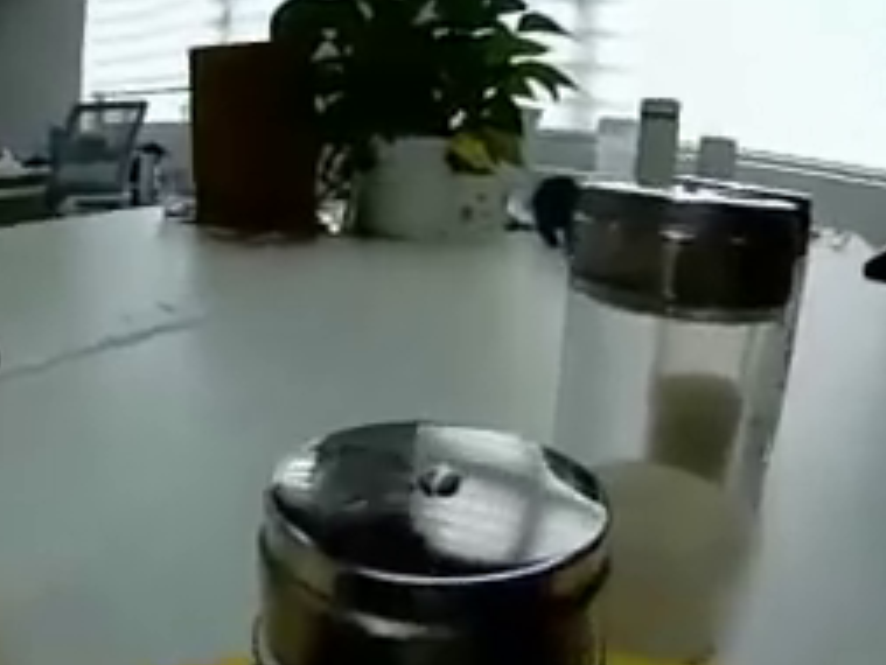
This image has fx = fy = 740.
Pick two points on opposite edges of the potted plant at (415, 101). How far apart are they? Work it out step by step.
Physical size ~ 31.6 cm
Edges: (317, 118), (566, 76)
Size in the image = sqrt((566 - 317)**2 + (118 - 76)**2) = 253 px
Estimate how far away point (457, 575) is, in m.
0.075
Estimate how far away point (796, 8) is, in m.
1.964
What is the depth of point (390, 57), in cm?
82.9
